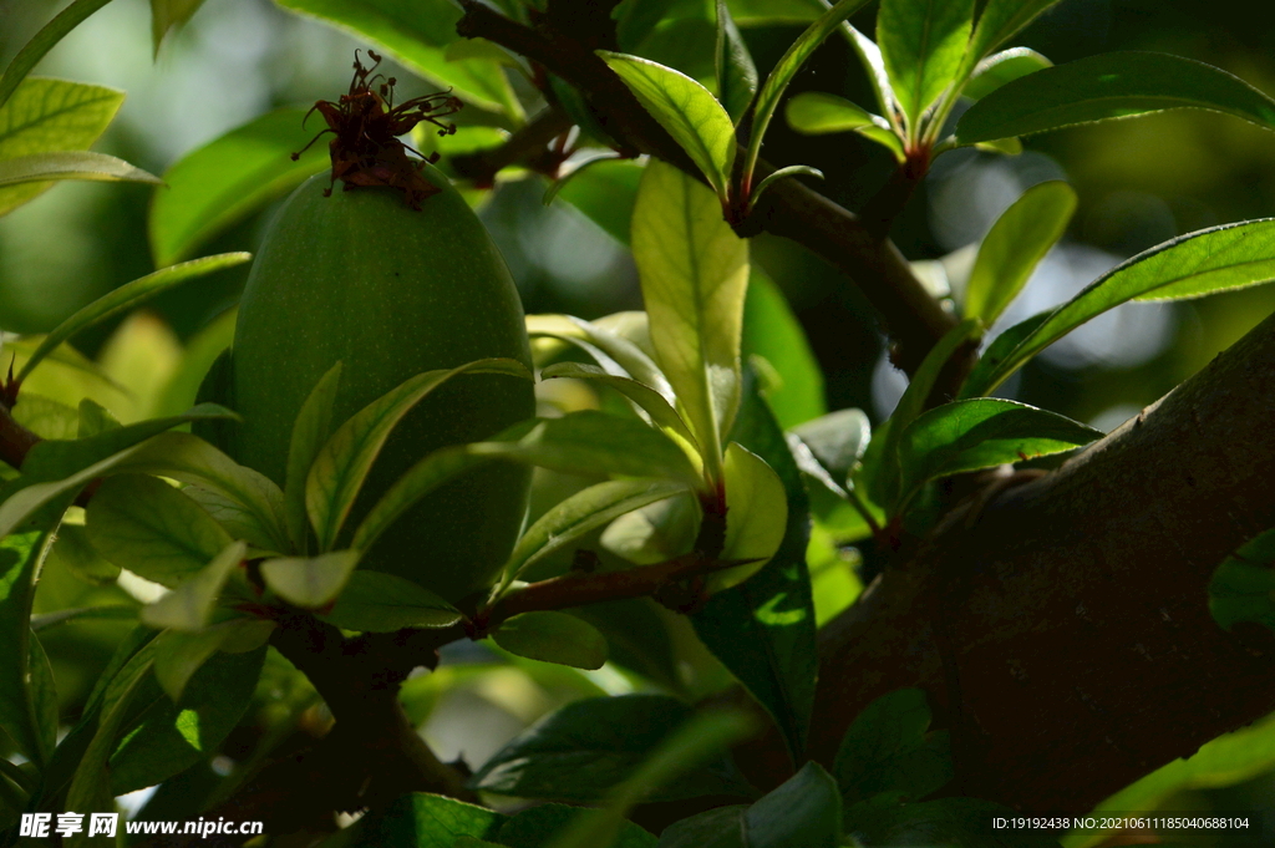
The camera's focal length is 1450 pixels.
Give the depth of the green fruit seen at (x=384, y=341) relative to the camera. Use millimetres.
249 mm
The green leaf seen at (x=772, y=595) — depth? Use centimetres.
28.0 cm
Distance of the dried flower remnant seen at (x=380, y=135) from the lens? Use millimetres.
271 mm
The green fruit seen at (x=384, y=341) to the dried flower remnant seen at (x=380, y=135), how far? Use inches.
1.8 in
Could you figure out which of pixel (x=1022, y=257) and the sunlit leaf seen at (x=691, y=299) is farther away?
Pixel (x=1022, y=257)
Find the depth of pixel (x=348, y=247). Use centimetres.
25.3 cm
